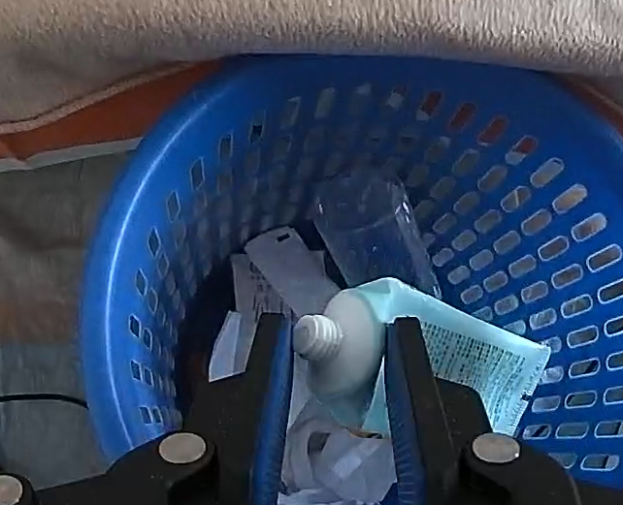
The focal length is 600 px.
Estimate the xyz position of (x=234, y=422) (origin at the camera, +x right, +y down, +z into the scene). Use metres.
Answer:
(-0.012, 0.027, 0.091)

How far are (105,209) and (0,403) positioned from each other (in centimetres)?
29.7

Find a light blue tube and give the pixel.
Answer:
[430, 346]

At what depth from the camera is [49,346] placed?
418 mm

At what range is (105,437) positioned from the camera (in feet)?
0.577

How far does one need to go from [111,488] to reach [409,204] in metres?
0.298

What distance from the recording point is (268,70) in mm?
218

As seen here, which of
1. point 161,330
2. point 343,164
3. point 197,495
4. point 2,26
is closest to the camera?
point 197,495

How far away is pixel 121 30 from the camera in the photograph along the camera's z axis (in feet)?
0.518

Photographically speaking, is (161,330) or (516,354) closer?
(516,354)

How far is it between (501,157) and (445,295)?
148 mm

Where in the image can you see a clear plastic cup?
[367, 231]

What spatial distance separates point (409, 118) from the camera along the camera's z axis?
0.291 m

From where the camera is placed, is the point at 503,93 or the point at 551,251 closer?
the point at 503,93

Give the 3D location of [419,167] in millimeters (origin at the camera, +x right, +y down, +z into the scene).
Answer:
(61, -48, 333)

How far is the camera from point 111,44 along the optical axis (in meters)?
0.161

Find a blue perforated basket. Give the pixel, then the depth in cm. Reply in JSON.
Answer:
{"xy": [606, 306], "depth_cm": 27.9}

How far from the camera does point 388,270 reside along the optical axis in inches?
14.53

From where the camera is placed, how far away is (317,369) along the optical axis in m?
0.123

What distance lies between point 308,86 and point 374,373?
0.509 feet
